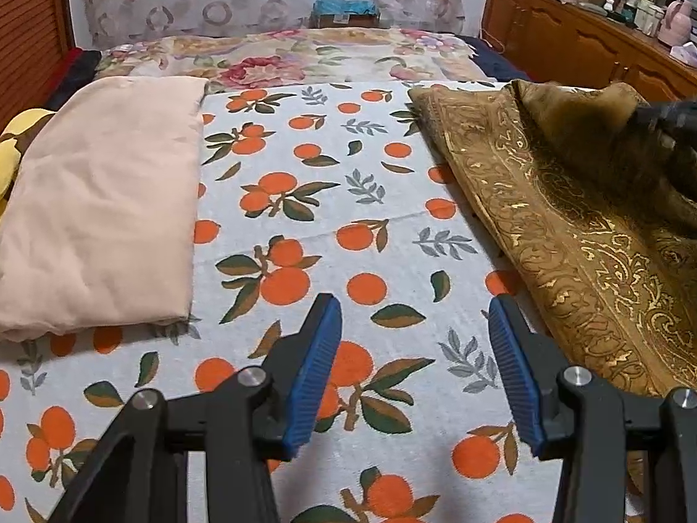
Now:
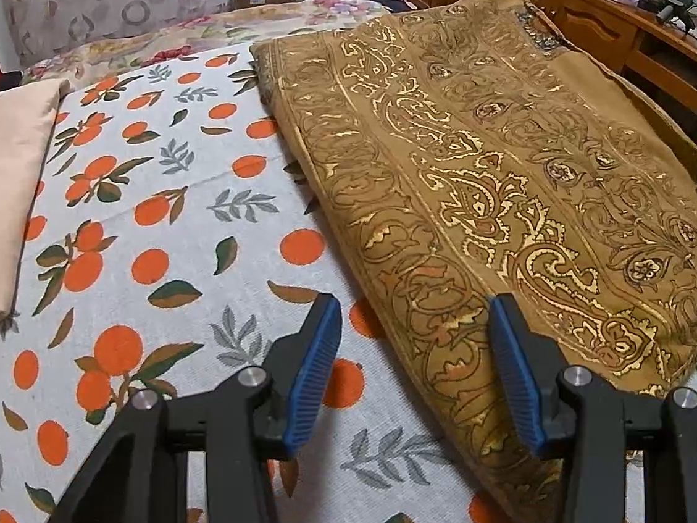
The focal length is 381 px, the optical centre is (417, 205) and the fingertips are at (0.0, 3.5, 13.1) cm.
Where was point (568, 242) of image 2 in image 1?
[675, 310]
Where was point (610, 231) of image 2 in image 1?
out of view
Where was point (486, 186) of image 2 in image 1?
[621, 260]
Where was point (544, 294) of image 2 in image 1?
[663, 344]
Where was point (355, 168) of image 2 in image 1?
[534, 240]
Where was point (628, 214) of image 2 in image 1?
out of view
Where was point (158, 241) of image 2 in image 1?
[370, 266]
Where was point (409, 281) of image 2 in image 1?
[584, 333]
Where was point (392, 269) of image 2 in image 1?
[572, 324]
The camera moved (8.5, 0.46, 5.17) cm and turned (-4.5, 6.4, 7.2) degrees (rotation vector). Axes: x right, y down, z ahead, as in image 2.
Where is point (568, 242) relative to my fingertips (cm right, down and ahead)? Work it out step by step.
Match in image 1: (675, 310)
Lens distortion: too large to triangulate
Depth by eye ≈ 17.6 cm
Right of the camera ≈ 7.4 cm
Down from the camera ≈ 1.8 cm
Offset = (right, down, depth) - fingertips = (7.4, 1.8, 17.6) - (0.0, 3.5, 13.1) = (7.4, -1.7, 4.5) cm
Between the fingers? no
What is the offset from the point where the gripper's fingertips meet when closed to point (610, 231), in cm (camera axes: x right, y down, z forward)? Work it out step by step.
Match in image 1: out of view, so can't triangulate
Depth by eye ≈ 18.5 cm
Right of the camera ≈ 10.4 cm
Down from the camera ≈ 1.4 cm
Offset = (right, down, depth) - fingertips = (10.4, 1.4, 18.5) - (0.0, 3.5, 13.1) = (10.4, -2.1, 5.4) cm
Between the fingers? no
